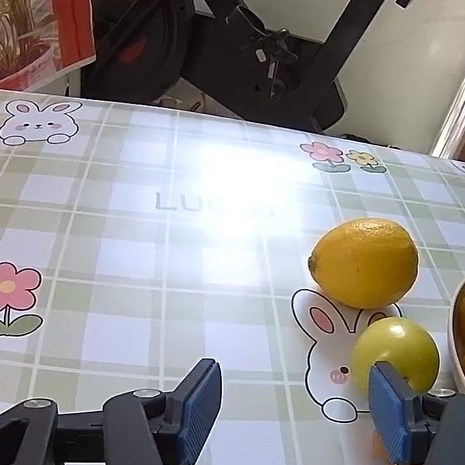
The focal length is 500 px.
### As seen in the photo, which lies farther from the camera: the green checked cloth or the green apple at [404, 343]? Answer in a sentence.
Of the green checked cloth and the green apple at [404, 343], the more remote from the camera is the green checked cloth.

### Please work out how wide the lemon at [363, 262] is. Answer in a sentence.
The lemon at [363, 262] is roughly 64 mm across.

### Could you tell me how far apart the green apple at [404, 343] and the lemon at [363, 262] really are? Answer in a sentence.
The green apple at [404, 343] and the lemon at [363, 262] are 56 mm apart.

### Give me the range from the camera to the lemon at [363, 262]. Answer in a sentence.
In camera coordinates, the lemon at [363, 262] has a depth of 274 mm.

